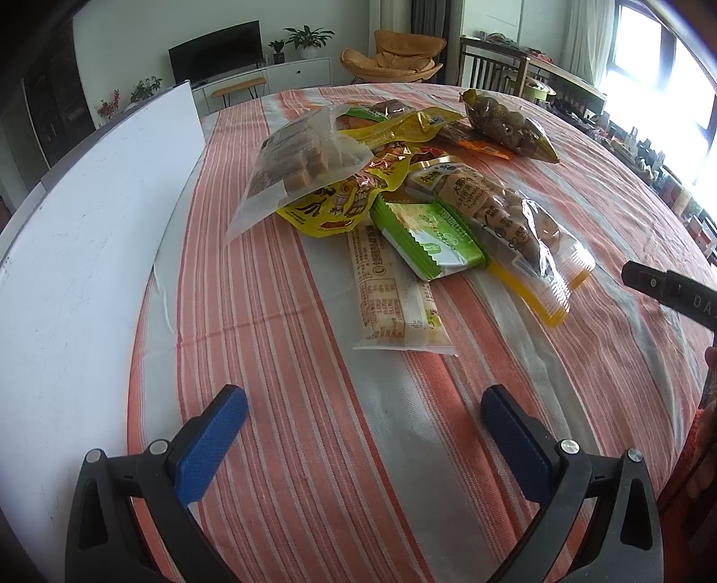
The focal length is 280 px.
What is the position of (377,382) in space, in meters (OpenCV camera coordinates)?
(0.007, 0.032, 0.116)

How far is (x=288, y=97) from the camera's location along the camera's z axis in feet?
1.218

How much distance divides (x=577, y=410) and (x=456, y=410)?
70 millimetres

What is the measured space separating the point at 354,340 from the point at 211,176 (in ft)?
0.741

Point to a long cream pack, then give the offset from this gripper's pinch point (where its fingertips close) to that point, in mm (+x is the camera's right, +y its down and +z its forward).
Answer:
(389, 295), offset (12, -41, -10)

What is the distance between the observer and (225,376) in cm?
11.7

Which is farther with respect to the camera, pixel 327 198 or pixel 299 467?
pixel 327 198

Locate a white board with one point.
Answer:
(89, 251)

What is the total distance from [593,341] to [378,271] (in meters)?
0.136

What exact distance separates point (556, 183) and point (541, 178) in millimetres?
21

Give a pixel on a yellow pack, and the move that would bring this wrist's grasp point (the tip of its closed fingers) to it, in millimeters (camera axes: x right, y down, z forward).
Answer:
[340, 201], offset (-12, -98, 23)

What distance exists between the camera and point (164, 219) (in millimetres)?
176

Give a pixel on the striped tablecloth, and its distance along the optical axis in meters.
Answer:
[313, 426], 0.106 meters

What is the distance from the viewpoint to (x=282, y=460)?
9.7cm

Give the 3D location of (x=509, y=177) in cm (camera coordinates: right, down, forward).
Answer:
(14.1, -12.6, 21.6)

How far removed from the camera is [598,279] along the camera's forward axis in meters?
0.149

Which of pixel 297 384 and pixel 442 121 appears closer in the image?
pixel 297 384

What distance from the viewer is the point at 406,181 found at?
0.570ft

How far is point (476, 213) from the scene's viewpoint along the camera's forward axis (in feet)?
0.499

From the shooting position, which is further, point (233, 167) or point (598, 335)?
point (233, 167)

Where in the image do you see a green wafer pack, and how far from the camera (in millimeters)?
[429, 238], 134 millimeters

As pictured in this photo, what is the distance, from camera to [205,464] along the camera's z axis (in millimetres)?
68
